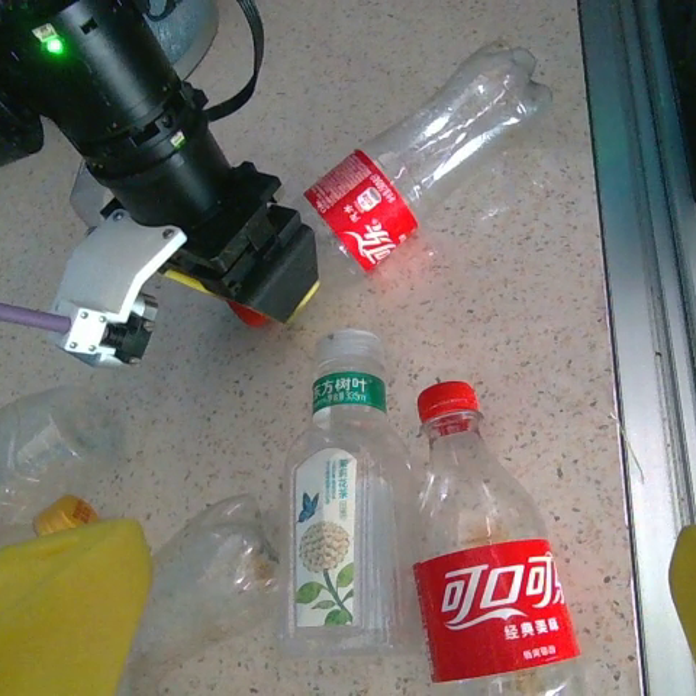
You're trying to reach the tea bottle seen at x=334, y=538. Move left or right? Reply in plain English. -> In this image, the tea bottle seen at x=334, y=538 sits on the gripper's left.
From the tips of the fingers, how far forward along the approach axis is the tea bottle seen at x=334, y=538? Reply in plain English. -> For the fingertips to be even with the tea bottle seen at x=334, y=538, the arm must advance 4.5 in.
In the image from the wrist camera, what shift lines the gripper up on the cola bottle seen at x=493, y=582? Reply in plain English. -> The gripper is lined up with the cola bottle seen at x=493, y=582 once it moves 1.4 in right and 4.4 in down.
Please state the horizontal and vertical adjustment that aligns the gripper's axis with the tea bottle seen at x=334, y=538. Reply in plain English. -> To line the gripper up with the tea bottle seen at x=334, y=538 in its own frame, it should move 1.3 in left and 4.5 in down.
